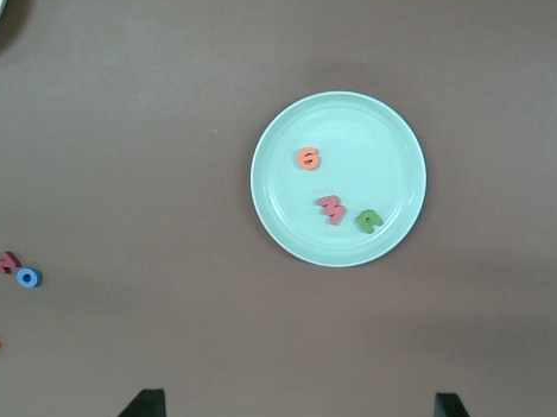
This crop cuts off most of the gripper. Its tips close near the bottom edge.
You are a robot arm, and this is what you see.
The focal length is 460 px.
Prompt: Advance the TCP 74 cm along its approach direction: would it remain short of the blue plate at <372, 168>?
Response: no

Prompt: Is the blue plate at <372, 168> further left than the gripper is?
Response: no

